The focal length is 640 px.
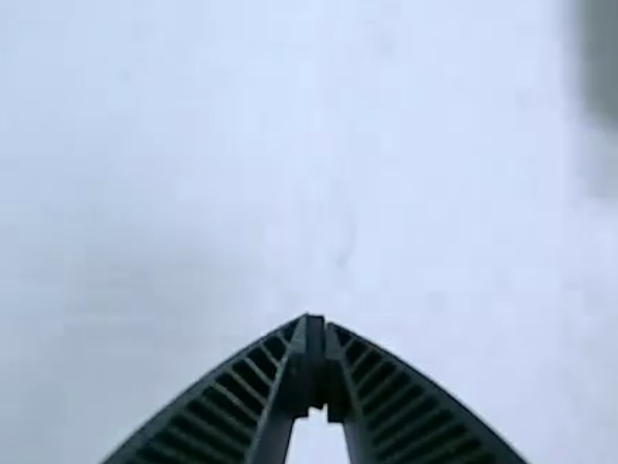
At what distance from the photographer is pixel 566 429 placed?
0.712 ft

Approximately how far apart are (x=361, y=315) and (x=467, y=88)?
114 millimetres

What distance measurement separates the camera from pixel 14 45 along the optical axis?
1.157 ft

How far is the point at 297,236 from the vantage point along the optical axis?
272 mm

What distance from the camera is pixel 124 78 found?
0.327 m

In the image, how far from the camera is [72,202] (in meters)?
0.305

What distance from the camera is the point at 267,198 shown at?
28.2cm

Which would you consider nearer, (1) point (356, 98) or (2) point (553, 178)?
(2) point (553, 178)

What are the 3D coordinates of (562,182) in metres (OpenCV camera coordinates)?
(0.103, -0.020, 0.254)

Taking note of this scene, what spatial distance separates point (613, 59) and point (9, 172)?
0.931 ft

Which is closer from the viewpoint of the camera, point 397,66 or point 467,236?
point 467,236

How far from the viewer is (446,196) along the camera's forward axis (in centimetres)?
26.3

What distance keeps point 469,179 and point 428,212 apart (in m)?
0.022

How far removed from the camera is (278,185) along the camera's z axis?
0.284 meters

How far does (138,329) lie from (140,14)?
170 millimetres

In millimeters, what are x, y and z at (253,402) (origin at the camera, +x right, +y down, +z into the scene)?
(-9, 29, 107)

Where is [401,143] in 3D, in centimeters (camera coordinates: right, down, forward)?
(4.1, -3.9, 27.8)

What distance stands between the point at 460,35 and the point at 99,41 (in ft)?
0.605

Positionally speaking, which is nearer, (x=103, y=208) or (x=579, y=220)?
(x=579, y=220)

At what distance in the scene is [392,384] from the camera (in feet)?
0.354

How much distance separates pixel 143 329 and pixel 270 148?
96 mm
